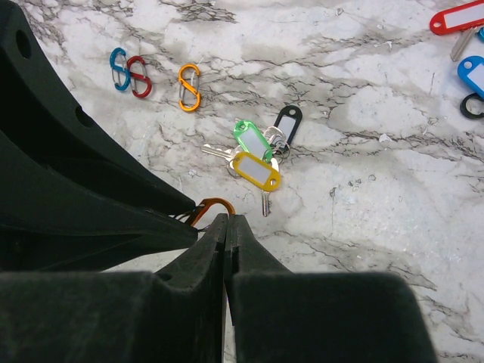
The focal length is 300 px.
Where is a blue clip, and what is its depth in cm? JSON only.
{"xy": [118, 51], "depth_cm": 32.2}
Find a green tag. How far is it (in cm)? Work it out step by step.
Pixel: (249, 138)
Edge pixels: (243, 149), (262, 134)
Size in the image = sqrt((262 - 243)**2 + (149 - 134)**2) = 24 px
Physical size ~ 2.2 cm
Depth = focal length * physical size / size in the image = 300 * 2.2 / 24 = 27.5 cm
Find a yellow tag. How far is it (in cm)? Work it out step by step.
Pixel: (249, 166)
Edge pixels: (235, 157), (279, 185)
Size in the image = sqrt((279 - 235)**2 + (185 - 157)**2) = 52 px
Physical size ~ 4.9 cm
Depth = focal length * physical size / size in the image = 300 * 4.9 / 52 = 28.3 cm
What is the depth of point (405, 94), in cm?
26.3
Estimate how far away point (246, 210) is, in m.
0.274
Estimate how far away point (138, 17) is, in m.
0.330
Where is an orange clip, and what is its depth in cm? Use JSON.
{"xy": [184, 85], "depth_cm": 30.1}
